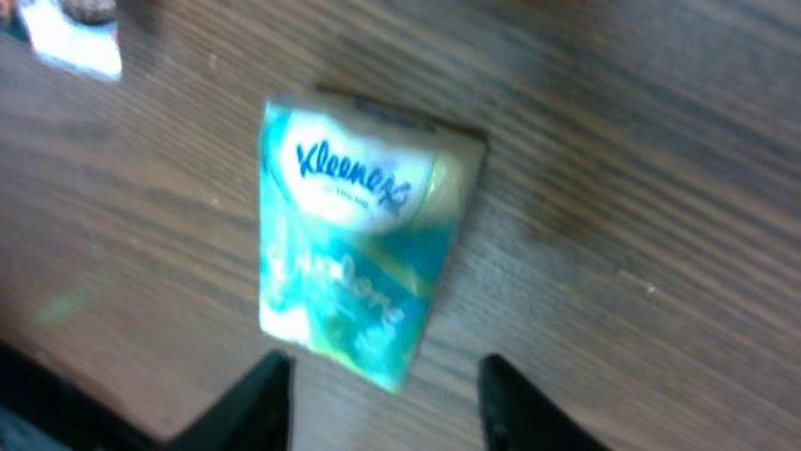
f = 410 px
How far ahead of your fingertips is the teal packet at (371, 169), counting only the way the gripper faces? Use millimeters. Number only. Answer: 17
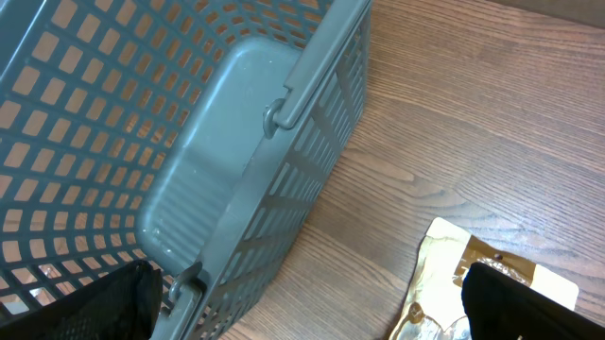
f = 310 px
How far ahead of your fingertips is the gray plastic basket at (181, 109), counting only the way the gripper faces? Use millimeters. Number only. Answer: 365
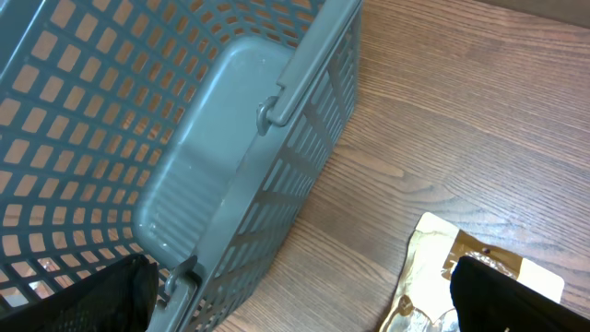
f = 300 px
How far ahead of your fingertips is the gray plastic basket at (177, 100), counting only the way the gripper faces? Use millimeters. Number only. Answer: 363
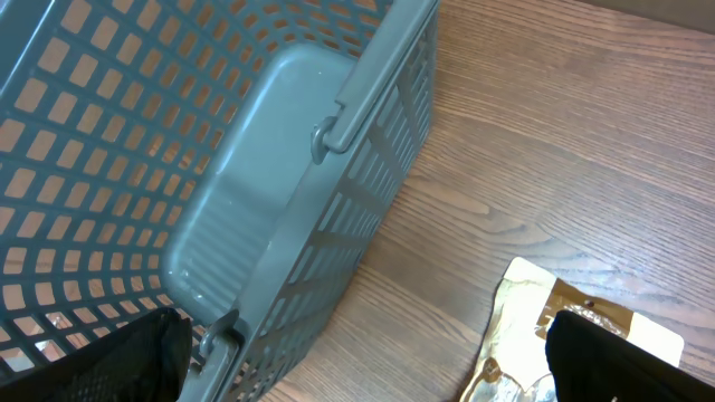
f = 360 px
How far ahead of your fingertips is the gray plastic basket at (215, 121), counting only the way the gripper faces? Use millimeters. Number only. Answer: 363
